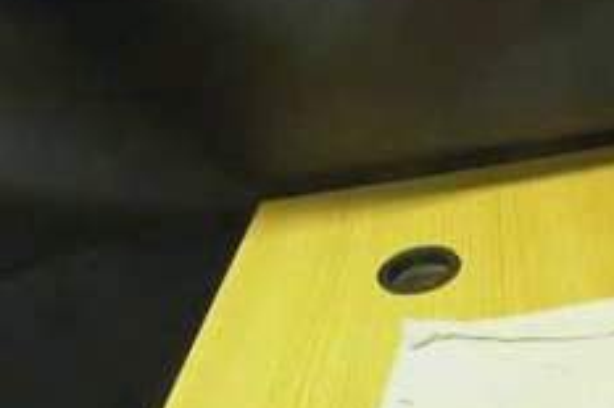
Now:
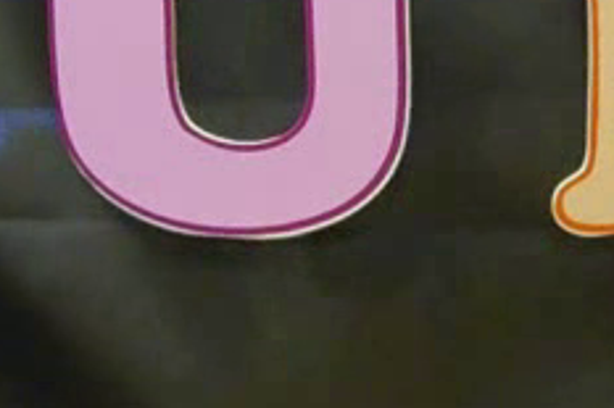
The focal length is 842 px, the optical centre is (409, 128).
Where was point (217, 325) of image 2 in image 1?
out of view
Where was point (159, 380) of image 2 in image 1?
out of view
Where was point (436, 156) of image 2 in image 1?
out of view
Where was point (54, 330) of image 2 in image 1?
out of view
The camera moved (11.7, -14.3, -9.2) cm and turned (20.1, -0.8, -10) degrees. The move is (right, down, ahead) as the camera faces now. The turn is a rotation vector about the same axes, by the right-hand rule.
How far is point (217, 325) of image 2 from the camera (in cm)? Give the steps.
Match in image 1: out of view, so can't triangulate
Depth ≈ 58.3 cm
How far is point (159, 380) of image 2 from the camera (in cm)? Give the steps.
Match in image 1: out of view, so can't triangulate
Depth ≈ 58.9 cm
